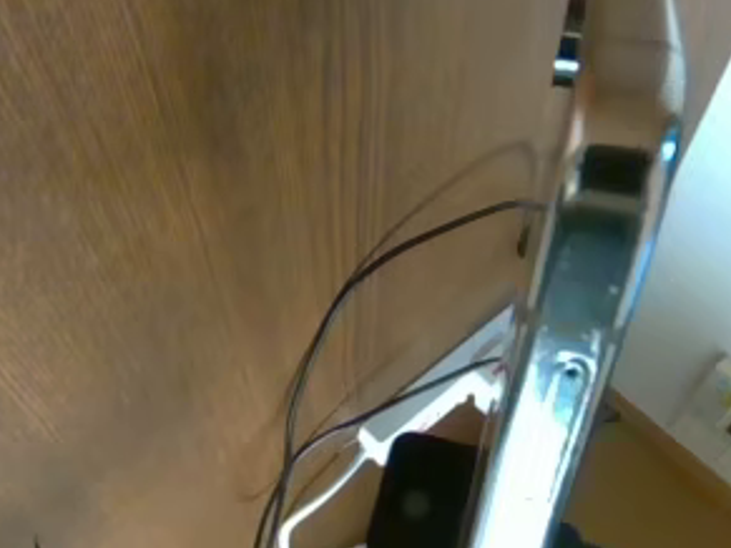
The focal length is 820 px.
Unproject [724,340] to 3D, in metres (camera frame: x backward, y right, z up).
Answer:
(-0.910, 0.391, -0.074)

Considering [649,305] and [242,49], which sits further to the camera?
[649,305]

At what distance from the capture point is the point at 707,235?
840 mm

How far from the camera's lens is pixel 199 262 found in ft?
1.20

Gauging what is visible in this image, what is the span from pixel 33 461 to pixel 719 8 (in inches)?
21.38

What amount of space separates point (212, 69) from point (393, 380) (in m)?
0.40

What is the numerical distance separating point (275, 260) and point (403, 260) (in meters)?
0.12

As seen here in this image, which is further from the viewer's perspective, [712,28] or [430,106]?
[712,28]

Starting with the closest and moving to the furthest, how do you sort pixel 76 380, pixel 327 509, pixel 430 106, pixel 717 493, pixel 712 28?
pixel 76 380 < pixel 430 106 < pixel 712 28 < pixel 327 509 < pixel 717 493

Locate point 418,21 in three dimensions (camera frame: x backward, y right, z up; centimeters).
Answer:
(-36.4, 2.2, 10.9)

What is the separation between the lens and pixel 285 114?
13.39 inches

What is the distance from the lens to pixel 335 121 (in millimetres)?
369

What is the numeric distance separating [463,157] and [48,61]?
0.28 m

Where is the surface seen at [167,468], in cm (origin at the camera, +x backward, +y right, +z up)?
(-48.2, -12.1, -11.8)

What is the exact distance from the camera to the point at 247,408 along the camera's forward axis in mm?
501

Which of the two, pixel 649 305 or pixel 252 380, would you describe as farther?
pixel 649 305

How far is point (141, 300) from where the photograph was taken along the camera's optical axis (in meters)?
0.35

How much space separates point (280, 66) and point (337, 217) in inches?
4.67

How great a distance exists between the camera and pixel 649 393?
1088mm

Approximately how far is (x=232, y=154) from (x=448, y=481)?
0.16 metres

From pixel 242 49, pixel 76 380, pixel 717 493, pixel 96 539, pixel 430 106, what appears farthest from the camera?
pixel 717 493

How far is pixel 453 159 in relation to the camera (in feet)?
1.55

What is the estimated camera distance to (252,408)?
1.663 ft
